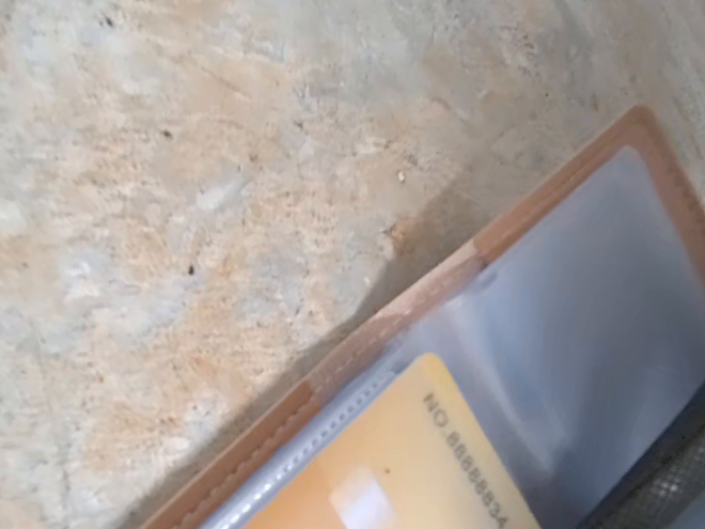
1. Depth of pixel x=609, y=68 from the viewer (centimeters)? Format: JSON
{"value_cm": 22.8}
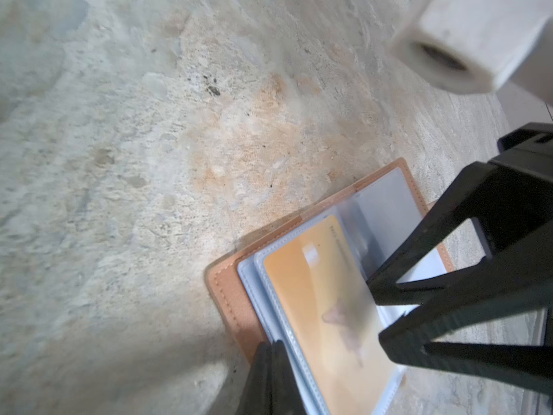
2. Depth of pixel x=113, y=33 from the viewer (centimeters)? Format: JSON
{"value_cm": 10.1}
